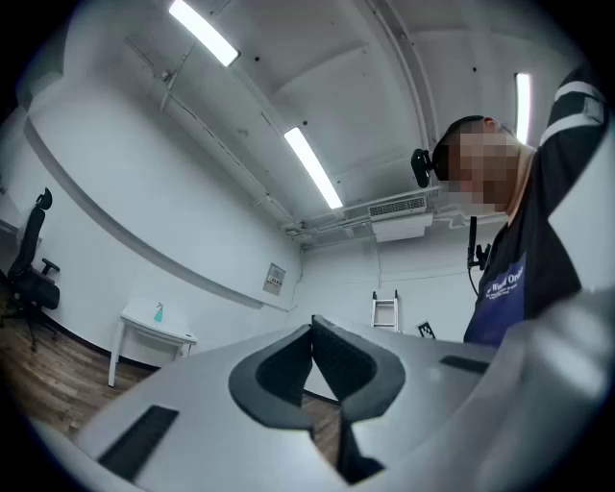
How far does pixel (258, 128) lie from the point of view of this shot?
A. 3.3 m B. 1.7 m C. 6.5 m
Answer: B
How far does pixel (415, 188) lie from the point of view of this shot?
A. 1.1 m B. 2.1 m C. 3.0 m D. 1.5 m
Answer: B
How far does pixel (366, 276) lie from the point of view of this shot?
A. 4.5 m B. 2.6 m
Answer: B
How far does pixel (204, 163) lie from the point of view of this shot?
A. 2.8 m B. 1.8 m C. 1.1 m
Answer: B
